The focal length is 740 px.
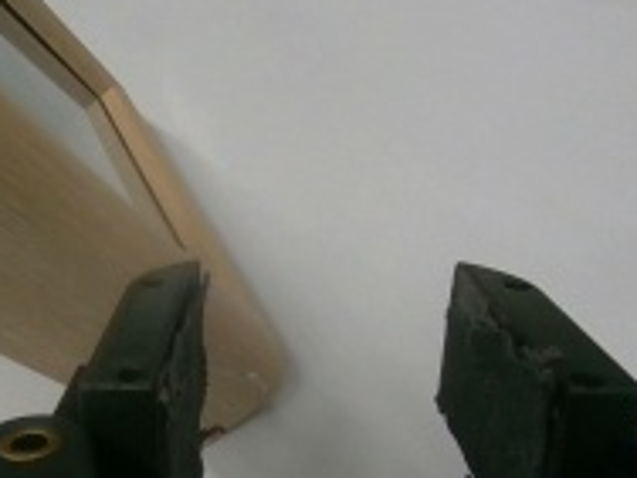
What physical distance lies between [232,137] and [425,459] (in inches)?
4.74

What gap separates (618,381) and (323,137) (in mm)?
165

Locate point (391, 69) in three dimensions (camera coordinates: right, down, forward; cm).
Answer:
(2.3, -5.6, 25.3)

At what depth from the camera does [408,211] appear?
20.8 cm

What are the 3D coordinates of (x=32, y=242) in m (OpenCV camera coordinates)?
(-0.040, 0.000, 0.100)

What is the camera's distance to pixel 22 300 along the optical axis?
0.346 feet

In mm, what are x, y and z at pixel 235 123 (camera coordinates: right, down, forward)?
(-27, -37, 238)

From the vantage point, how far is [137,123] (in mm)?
204

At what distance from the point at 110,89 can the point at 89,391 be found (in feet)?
0.51

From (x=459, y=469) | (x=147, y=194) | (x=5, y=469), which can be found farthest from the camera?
(x=147, y=194)

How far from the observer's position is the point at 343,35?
26.8 cm

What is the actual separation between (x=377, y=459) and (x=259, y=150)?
4.22 inches

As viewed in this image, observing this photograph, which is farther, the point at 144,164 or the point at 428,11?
the point at 428,11

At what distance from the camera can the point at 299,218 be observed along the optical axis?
20.8 centimetres

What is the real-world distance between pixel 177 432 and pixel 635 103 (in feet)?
0.66

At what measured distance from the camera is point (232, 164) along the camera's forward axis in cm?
22.5

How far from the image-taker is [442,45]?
261mm

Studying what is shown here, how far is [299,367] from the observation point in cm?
17.5

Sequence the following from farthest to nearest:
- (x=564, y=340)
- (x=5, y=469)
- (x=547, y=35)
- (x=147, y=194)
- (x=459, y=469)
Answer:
(x=547, y=35)
(x=147, y=194)
(x=459, y=469)
(x=564, y=340)
(x=5, y=469)

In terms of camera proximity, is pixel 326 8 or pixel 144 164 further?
pixel 326 8

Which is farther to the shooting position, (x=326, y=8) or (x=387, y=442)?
(x=326, y=8)

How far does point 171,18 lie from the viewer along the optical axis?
283 millimetres

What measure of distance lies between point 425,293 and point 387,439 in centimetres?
4.2
